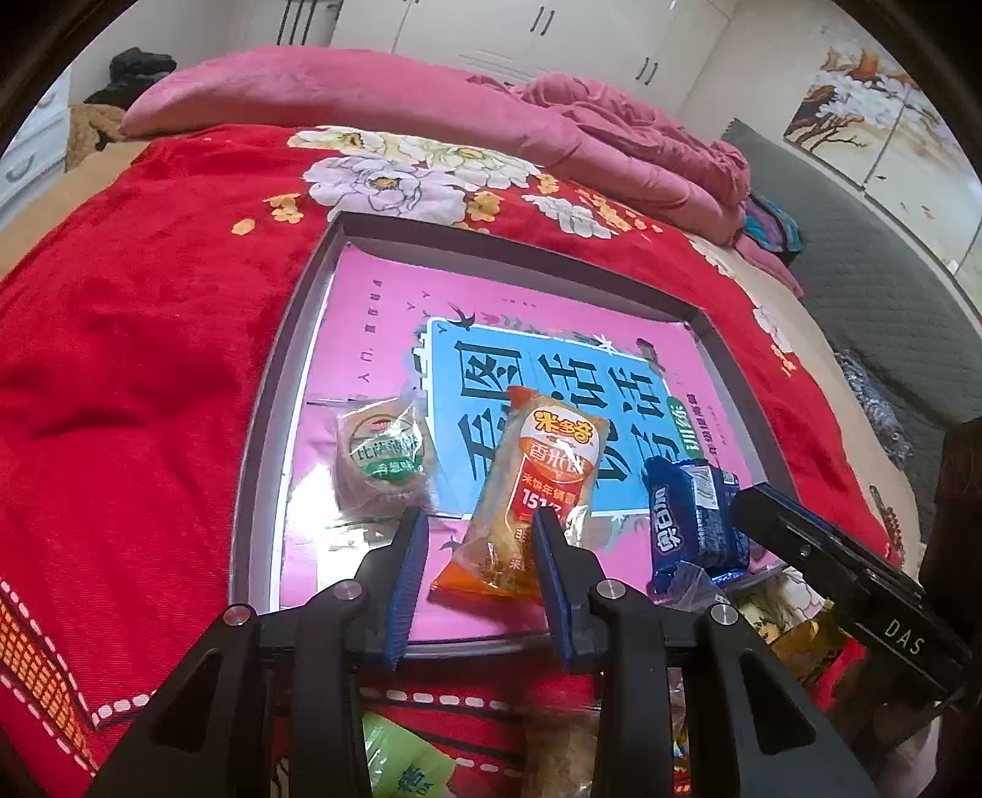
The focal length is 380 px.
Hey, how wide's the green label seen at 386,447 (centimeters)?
The green label seen at 386,447: about 2.6 cm.

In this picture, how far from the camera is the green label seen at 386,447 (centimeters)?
The depth is 12.6 cm.

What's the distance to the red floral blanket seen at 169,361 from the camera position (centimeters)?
The red floral blanket seen at 169,361 sits about 13.0 cm away.

